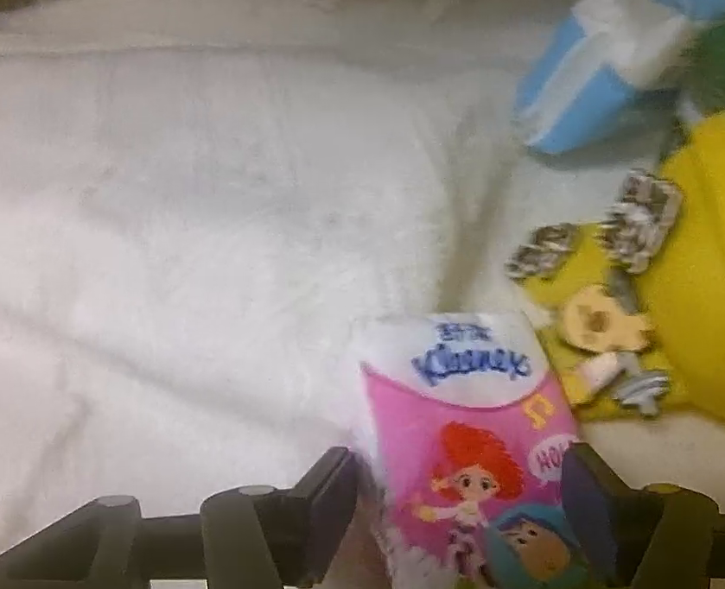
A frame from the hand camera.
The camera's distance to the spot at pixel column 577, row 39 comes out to 22.9 cm.
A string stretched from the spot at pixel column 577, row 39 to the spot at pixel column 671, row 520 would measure 20.1 cm.
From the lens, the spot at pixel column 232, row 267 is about 20.9 cm away.
